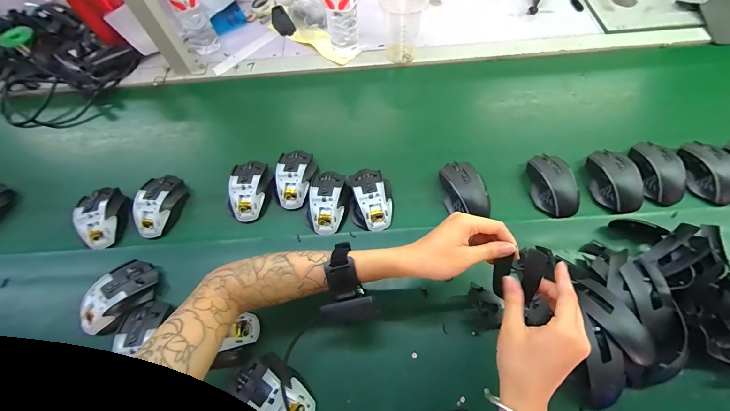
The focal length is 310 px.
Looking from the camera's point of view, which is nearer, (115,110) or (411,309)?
(411,309)

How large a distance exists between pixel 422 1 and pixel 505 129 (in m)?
0.301

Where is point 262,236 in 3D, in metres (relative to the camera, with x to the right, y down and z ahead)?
(-0.179, 0.054, 0.546)

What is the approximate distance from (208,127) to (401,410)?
0.655 metres

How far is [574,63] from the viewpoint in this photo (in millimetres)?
689

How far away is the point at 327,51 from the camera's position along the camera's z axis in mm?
743

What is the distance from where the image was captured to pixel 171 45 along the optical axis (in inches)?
27.01

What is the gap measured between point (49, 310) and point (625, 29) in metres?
1.244

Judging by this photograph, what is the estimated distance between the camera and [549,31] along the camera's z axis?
0.735 m

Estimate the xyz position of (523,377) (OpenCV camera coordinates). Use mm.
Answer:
(155, 168, 306)

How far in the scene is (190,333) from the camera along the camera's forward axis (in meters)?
0.317

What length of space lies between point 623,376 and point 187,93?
922 mm

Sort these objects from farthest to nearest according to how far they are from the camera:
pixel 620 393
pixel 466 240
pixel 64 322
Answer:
pixel 64 322, pixel 620 393, pixel 466 240

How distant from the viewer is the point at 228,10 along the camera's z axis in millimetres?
822

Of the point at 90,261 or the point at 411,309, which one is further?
the point at 90,261

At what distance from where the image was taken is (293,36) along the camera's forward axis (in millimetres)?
777

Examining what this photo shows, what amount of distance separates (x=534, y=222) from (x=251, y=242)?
482 millimetres

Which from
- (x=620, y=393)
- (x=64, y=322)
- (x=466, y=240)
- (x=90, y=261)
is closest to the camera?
(x=466, y=240)

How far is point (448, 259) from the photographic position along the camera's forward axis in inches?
13.74

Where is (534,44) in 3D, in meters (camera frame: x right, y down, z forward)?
(0.389, -0.371, 0.721)

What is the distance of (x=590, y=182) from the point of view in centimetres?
55.5

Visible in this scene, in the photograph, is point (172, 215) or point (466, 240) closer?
point (466, 240)

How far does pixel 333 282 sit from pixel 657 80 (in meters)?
0.809
